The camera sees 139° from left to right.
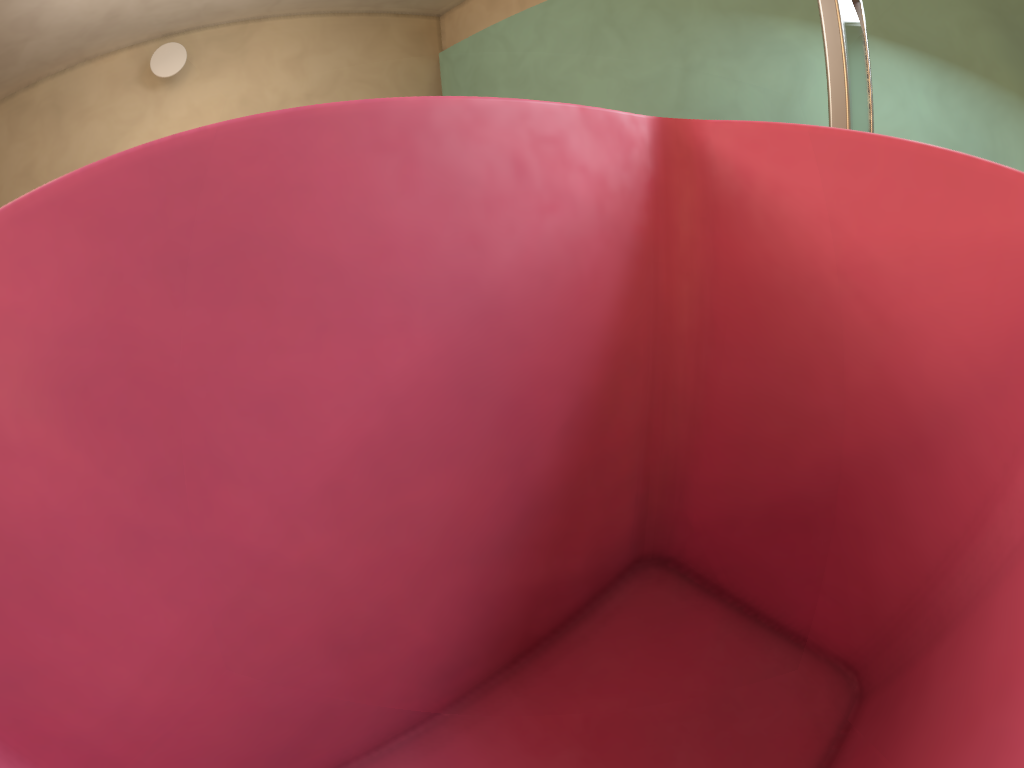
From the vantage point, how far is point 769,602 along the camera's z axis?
1.146 feet

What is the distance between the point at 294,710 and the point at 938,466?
0.51 meters

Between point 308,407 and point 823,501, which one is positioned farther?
point 823,501

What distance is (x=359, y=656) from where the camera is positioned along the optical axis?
0.24 m

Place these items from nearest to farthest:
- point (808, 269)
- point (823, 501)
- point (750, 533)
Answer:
point (808, 269), point (823, 501), point (750, 533)

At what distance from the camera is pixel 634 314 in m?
0.33

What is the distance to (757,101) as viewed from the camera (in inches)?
63.30

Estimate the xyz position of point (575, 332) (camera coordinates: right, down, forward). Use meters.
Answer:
(0.044, -0.036, 0.291)

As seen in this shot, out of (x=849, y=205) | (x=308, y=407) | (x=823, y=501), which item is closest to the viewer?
(x=308, y=407)

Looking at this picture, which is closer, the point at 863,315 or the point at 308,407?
the point at 308,407

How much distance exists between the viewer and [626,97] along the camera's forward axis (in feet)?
7.21

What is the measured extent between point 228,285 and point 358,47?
14.365 ft

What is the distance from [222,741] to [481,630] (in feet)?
0.78

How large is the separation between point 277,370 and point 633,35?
114.76 inches

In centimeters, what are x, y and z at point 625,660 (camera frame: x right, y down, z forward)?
(11.4, 27.8, 35.2)

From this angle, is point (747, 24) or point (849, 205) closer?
point (849, 205)

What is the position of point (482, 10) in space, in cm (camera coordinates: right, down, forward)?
(-27.0, -341.4, 279.6)

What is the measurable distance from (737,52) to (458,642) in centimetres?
265.0

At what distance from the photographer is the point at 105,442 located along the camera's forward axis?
0.406ft

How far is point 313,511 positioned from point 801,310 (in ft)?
1.18

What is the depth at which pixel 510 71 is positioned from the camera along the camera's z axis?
2.79m

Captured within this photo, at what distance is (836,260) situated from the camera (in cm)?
23.8

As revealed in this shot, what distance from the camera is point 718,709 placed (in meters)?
0.28
